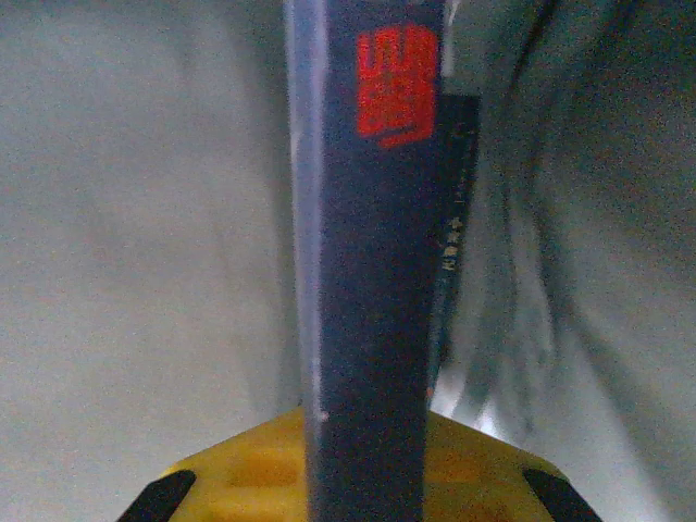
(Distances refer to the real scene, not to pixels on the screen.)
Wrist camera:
| line length point column 190, row 475 to point column 278, row 469 | 14 mm. |
| line length point column 433, row 429 to point column 248, row 433 | 32 mm. |
| line length point column 521, row 461 to point column 417, row 332 | 33 mm. |
| depth to point column 278, row 469 | 69 mm. |
| point column 417, row 332 camera depth | 47 mm. |
| point column 433, row 429 depth | 75 mm. |
